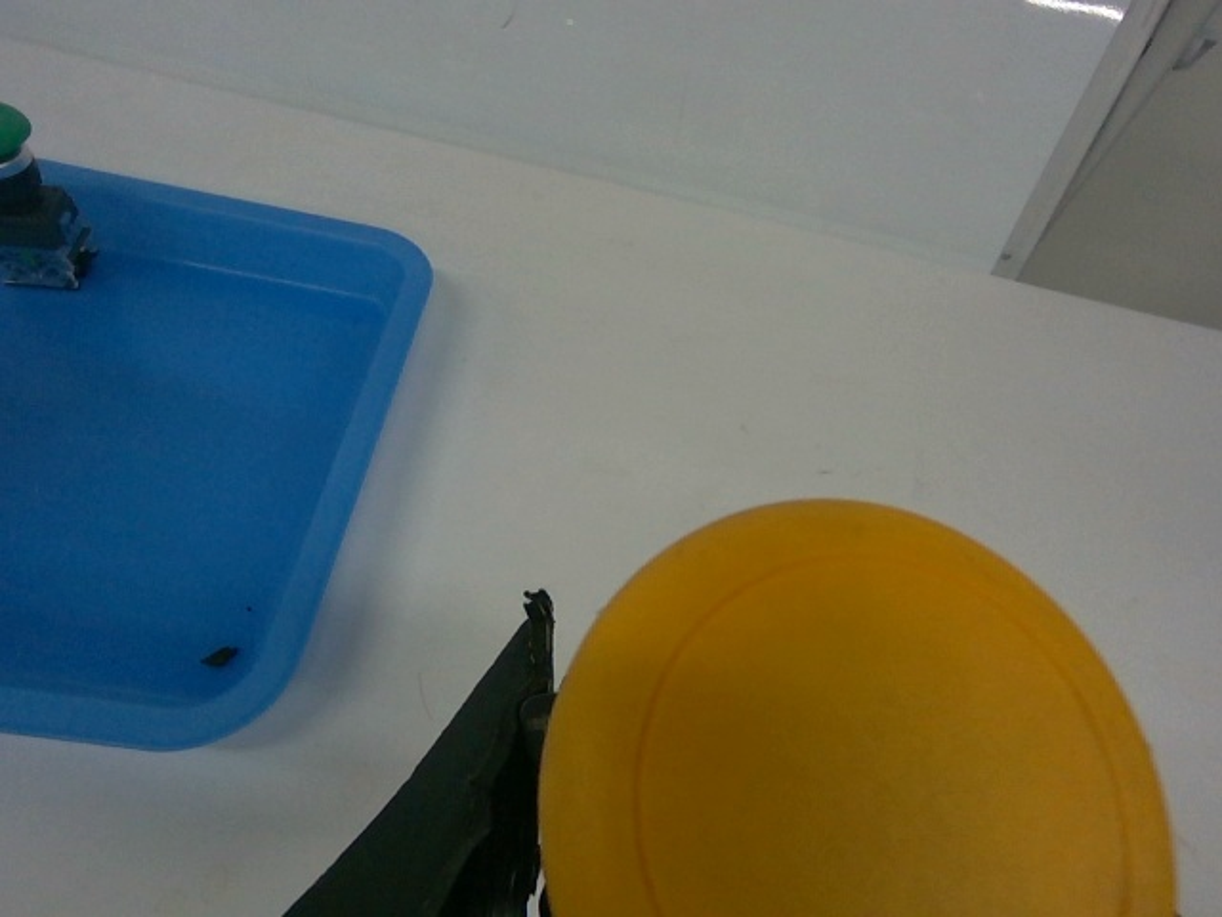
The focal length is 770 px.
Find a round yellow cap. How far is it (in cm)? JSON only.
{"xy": [848, 725], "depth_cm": 6.6}
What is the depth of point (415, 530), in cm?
32.1
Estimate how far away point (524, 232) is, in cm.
44.9
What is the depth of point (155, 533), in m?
0.299
